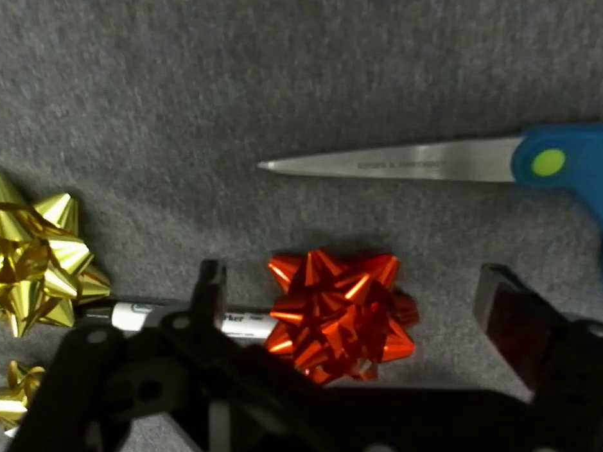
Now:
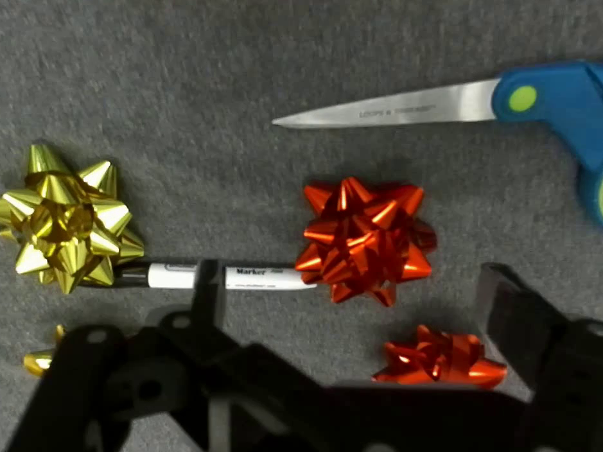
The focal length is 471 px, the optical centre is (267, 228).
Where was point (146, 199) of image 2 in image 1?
[113, 236]
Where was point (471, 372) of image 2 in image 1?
hidden
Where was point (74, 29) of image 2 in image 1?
[33, 46]
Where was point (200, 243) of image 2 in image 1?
[173, 285]
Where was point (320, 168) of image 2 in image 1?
[311, 218]
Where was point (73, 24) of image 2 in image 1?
[32, 39]
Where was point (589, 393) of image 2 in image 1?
on the gripper
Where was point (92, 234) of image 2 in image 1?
[47, 273]
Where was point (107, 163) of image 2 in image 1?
[67, 196]
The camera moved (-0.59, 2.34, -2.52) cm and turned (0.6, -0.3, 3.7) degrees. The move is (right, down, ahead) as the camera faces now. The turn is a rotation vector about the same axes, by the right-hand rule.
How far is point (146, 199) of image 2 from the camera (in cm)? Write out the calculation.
Match in image 1: (113, 236)
Lens distortion: small
Without the rotation = (113, 236) rotated by (-0.6, 0.3, -3.7) degrees = (117, 251)
Parallax in y = 251 - 199 = 52 px
Pixels from centre = 251 - 228 = 23 px
Depth = (focal length * move down - pixels from centre * move ahead) / parallax = (471 * 2.34 - 23 * (-2.52)) / 52 = (1102.14 - (-57.96)) / 52 = 1160.1 / 52 = 22.3 cm
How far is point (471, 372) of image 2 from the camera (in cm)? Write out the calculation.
Match in image 1: hidden, so can't triangulate
Depth by eye ~ 23.9 cm
